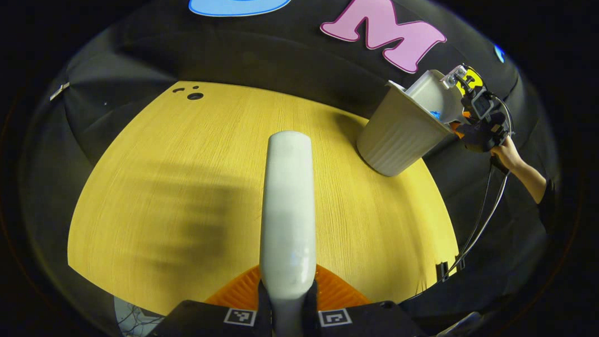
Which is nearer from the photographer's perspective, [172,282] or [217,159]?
[172,282]

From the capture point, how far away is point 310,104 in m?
0.627

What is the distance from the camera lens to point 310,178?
137mm

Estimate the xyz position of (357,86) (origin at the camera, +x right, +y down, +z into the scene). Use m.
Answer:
(0.208, -0.335, 0.554)

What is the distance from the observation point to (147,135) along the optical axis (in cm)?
32.0

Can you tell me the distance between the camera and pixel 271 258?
0.324ft

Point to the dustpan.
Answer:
(435, 94)

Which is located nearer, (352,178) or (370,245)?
(370,245)

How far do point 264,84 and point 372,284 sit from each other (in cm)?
72.5

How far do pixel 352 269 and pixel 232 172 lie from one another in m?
0.311

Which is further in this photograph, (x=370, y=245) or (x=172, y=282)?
(x=370, y=245)

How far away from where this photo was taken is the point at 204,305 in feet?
0.181

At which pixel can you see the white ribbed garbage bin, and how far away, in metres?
[400,133], 0.384 metres

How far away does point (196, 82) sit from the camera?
544 mm

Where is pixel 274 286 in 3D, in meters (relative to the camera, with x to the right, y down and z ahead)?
(-0.014, 0.083, 0.088)

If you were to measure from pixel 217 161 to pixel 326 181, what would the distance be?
0.240 metres

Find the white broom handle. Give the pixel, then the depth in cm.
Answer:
(287, 203), 11.8 cm

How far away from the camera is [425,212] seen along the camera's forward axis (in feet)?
1.483

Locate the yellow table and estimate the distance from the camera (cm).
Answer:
(180, 165), 30.3 cm

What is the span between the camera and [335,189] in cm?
39.0

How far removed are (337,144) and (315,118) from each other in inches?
5.37
